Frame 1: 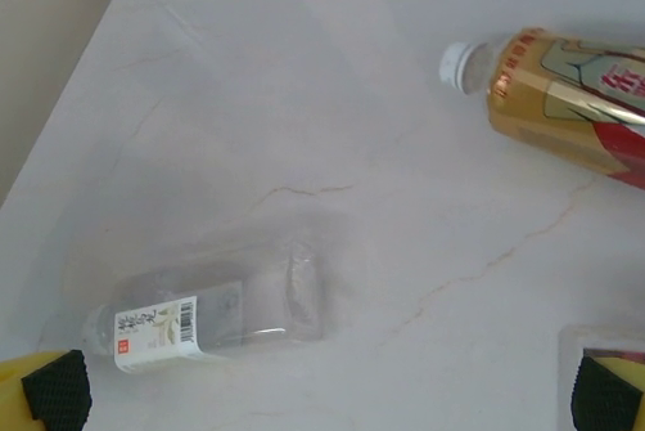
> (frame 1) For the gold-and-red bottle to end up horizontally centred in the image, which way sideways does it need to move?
Left.
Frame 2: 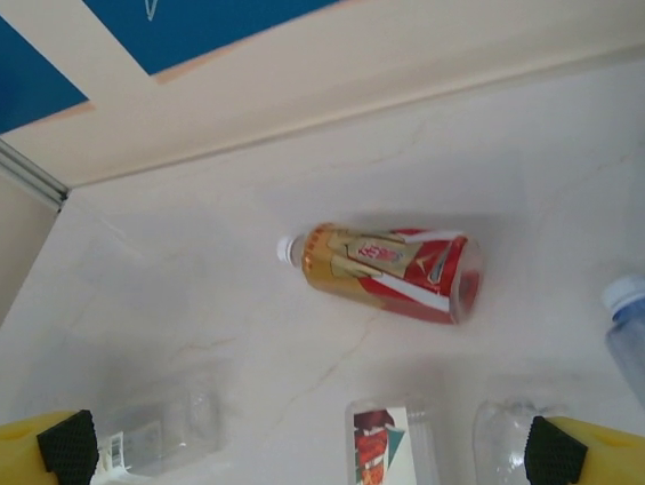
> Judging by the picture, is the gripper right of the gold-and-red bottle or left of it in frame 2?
Left.
